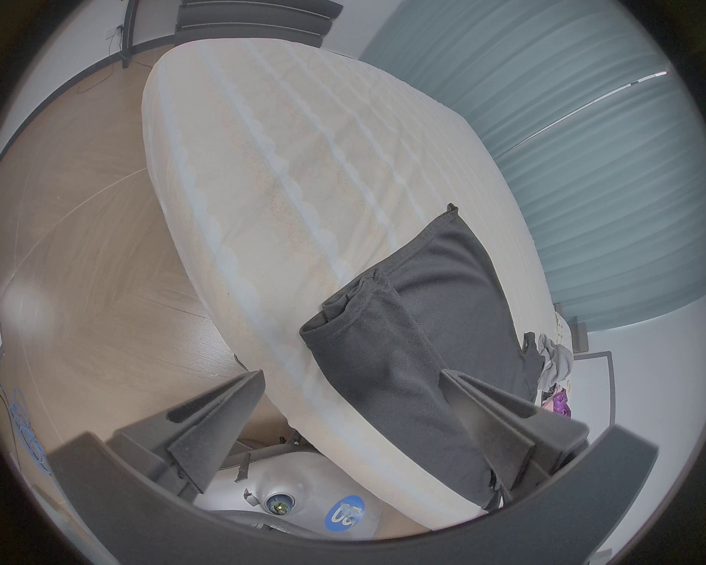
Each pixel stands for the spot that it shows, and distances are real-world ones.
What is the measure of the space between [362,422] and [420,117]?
60.4cm

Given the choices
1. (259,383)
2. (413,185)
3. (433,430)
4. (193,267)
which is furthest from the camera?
(413,185)

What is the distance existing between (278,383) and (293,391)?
0.013 metres

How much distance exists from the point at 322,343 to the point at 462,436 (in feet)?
0.749

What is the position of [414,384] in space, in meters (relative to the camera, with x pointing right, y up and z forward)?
(0.058, -0.095, 0.161)

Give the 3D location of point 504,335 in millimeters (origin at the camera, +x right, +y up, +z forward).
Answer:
(287, -100, 296)

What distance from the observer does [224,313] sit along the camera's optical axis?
4.85 inches

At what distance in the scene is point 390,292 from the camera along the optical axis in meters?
0.173

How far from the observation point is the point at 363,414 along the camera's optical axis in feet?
0.450

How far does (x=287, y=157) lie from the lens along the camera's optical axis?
156 millimetres

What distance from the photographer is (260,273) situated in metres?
0.130

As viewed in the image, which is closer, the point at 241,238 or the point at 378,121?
the point at 241,238

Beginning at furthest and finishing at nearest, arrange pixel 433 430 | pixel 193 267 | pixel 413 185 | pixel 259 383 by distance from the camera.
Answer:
1. pixel 413 185
2. pixel 433 430
3. pixel 193 267
4. pixel 259 383

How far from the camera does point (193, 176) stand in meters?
0.113

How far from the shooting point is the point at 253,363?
12.6 cm

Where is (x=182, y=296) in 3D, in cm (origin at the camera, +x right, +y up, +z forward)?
(-64.0, -5.1, 57.0)

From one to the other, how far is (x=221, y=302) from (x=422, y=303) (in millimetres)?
186

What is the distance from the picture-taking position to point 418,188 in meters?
0.257

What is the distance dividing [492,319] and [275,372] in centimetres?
33.9

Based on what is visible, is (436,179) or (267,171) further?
(436,179)

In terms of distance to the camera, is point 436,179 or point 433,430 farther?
point 436,179

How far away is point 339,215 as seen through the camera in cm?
17.2

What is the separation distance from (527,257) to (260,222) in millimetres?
912
